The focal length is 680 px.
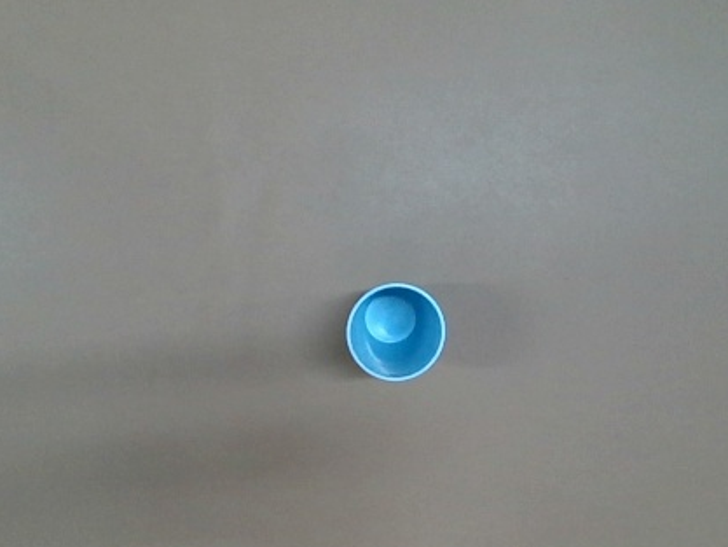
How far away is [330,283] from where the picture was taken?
25.18 inches

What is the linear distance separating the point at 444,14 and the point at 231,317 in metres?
0.338

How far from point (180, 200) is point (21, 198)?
5.97 inches

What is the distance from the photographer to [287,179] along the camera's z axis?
0.634 metres

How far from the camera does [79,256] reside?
64.1cm

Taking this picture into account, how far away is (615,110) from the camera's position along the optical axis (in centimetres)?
62.6

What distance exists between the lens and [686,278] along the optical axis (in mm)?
635

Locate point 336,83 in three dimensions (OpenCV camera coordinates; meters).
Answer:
(-0.026, -0.172, 0.628)

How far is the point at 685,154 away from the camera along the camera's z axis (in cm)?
62.8

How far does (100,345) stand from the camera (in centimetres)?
64.6

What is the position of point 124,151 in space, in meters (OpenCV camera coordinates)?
(-0.223, -0.113, 0.634)

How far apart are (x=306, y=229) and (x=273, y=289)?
2.53 inches

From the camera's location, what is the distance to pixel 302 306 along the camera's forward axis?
0.641 meters

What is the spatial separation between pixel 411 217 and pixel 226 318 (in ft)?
0.654

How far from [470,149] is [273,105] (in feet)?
0.607

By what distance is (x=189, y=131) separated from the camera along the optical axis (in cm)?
63.2

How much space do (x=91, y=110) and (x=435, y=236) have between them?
33.9 cm

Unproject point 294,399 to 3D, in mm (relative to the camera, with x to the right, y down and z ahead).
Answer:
(-68, 122, 647)
